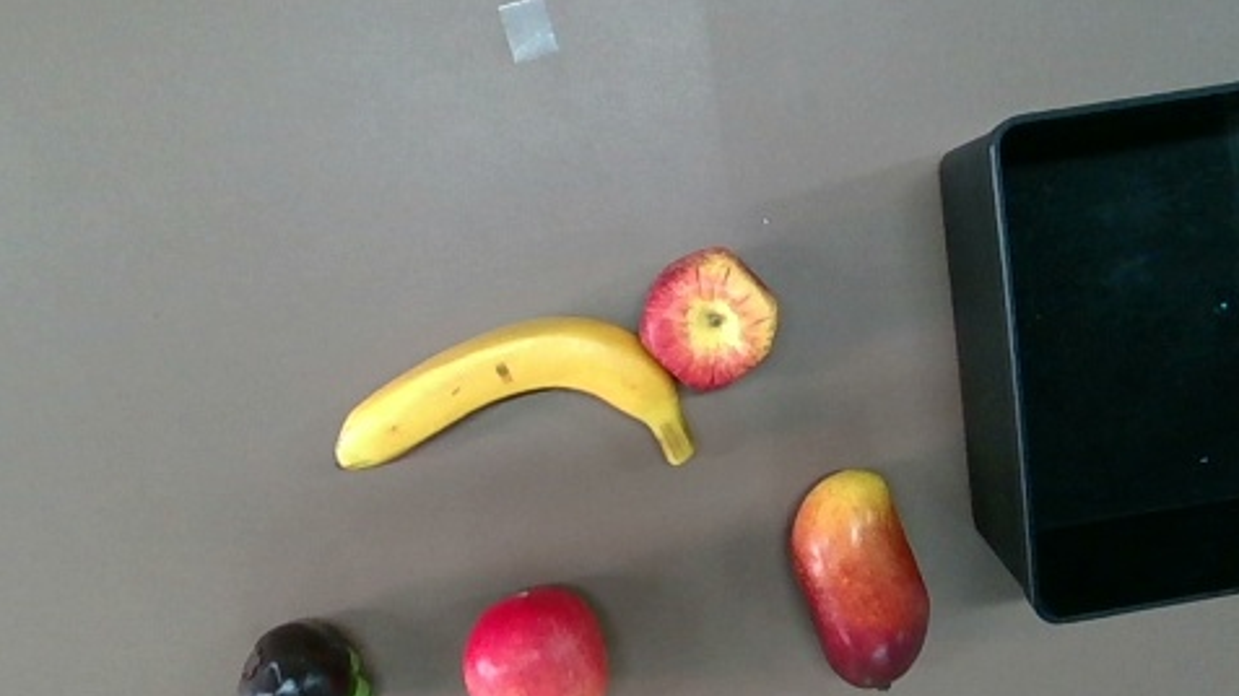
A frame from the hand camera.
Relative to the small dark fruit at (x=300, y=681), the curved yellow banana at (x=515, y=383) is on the right in the image.
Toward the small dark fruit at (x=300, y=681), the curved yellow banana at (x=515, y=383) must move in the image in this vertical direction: down.
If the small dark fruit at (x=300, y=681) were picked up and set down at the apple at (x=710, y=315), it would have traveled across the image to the right.
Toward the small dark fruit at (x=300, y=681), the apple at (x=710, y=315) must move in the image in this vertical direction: down.
